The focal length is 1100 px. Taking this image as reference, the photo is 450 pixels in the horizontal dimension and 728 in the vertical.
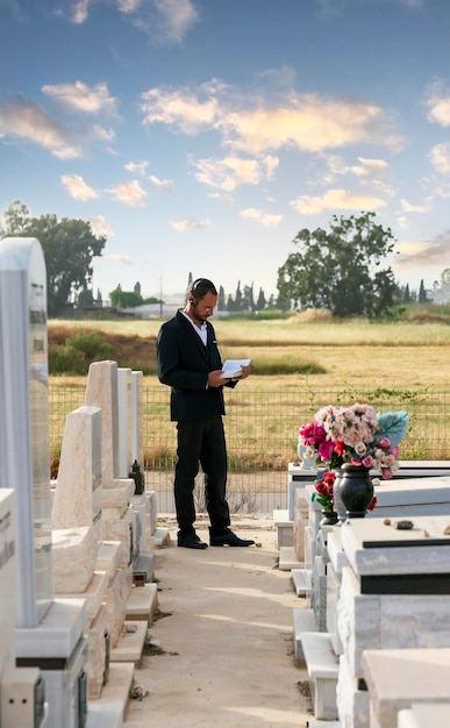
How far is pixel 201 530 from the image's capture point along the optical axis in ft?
27.9

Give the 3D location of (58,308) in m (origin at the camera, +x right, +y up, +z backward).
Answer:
(-3.63, 1.21, -23.97)

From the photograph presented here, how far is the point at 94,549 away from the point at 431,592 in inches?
54.2

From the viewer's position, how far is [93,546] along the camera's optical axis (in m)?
4.20

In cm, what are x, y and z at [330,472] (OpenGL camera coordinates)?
(51, -53, -531)

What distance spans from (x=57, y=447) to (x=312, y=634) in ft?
27.1

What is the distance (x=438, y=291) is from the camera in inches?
923

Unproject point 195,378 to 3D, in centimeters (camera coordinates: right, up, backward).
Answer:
(-19, -10, -731)

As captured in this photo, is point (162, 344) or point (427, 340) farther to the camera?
point (427, 340)

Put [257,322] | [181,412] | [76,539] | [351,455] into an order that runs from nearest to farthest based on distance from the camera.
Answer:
1. [76,539]
2. [351,455]
3. [181,412]
4. [257,322]

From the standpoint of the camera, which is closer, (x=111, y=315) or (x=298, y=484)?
(x=298, y=484)

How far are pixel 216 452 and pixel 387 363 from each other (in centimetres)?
1514

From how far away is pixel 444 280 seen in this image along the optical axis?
79.3ft

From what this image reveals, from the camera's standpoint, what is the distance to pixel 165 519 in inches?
362

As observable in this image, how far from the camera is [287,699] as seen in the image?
15.1ft

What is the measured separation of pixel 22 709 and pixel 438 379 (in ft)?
63.2

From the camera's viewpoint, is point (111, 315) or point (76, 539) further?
point (111, 315)

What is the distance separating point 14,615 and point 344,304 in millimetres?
21372

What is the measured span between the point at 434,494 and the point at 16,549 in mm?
3056

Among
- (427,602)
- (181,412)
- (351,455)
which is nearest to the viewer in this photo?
(427,602)

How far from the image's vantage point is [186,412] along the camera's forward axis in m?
7.38

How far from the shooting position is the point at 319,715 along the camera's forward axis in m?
4.32

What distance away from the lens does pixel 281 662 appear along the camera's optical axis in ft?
16.9
